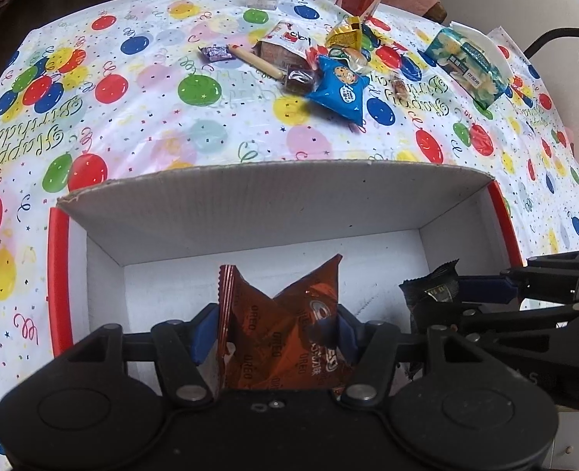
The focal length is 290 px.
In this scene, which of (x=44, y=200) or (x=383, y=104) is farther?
(x=383, y=104)

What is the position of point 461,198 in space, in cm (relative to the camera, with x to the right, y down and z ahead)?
(14.3, -3.1, 20.7)

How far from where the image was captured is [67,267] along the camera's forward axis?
99 mm

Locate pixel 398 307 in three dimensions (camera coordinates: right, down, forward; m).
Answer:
(0.098, 0.064, 0.240)

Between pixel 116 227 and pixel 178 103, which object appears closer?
pixel 116 227

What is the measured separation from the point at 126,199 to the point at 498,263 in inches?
9.68

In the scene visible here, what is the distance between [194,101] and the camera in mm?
259

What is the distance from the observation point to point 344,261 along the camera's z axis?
0.789 ft

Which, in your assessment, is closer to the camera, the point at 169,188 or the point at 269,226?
the point at 169,188

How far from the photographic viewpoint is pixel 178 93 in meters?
0.258

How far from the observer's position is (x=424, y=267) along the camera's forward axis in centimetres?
26.1

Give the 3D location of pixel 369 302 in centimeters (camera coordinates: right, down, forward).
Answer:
(6.8, 5.6, 23.5)

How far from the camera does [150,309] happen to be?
19.0 centimetres

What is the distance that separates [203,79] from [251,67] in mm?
60

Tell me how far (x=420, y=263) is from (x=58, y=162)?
1.195 ft

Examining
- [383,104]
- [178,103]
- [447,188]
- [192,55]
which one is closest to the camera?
[447,188]

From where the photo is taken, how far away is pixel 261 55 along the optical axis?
0.293 metres

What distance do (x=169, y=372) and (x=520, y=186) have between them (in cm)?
53.9

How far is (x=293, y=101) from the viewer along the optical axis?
0.289 meters

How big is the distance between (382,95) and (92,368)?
392 mm

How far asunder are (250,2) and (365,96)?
0.800ft

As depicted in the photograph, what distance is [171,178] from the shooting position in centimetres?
11.6

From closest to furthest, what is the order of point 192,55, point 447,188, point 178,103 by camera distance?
point 447,188, point 178,103, point 192,55
